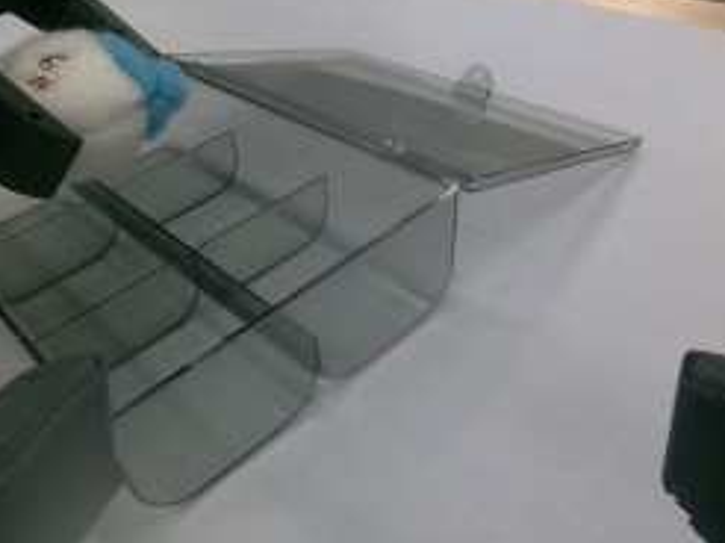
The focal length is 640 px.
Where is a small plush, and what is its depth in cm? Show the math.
Position in the image: (113, 92)
Endpoints: (66, 30), (137, 149)
Span in the image = √((137 - 66)² + (149 - 30)²) = 139 px
True span ≈ 3.7 cm
Distance from the camera = focal length × true span / span in the image = 640 × 3.7 / 139 = 17.0 cm
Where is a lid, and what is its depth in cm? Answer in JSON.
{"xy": [478, 137], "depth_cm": 29.1}
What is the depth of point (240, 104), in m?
0.256
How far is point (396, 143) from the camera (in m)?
0.291
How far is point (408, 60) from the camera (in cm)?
35.8
